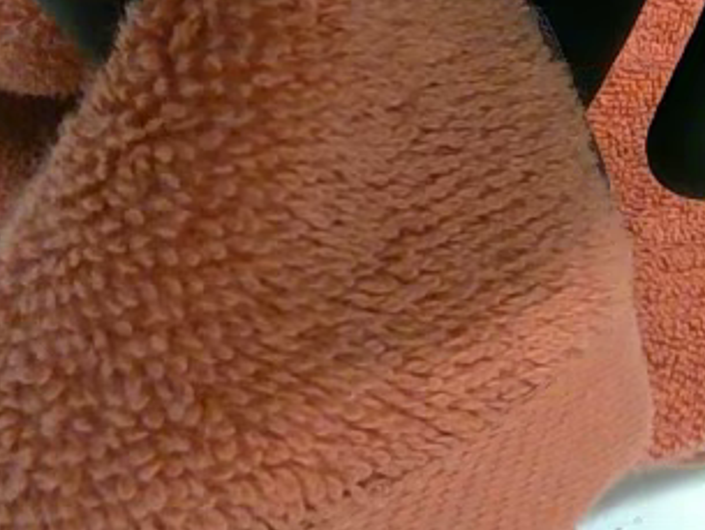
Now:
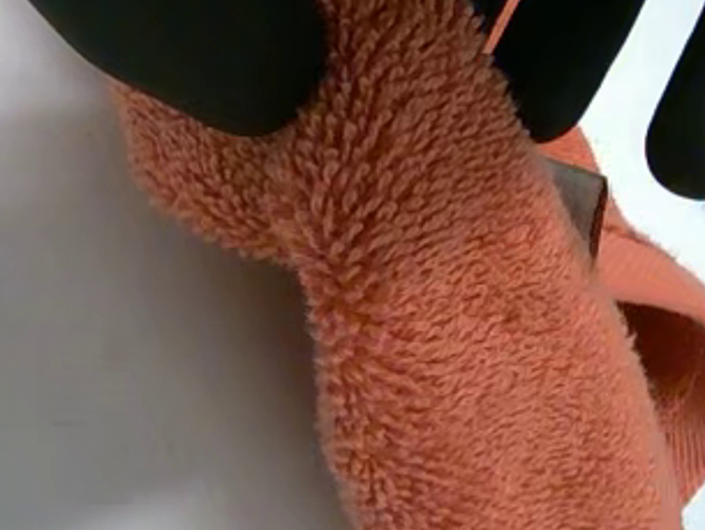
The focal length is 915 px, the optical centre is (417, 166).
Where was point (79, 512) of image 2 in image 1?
out of view
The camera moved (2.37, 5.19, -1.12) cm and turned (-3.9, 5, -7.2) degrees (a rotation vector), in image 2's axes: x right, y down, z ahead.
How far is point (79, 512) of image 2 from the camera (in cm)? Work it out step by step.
In image 1: out of view, so can't triangulate
Depth ≈ 14.2 cm
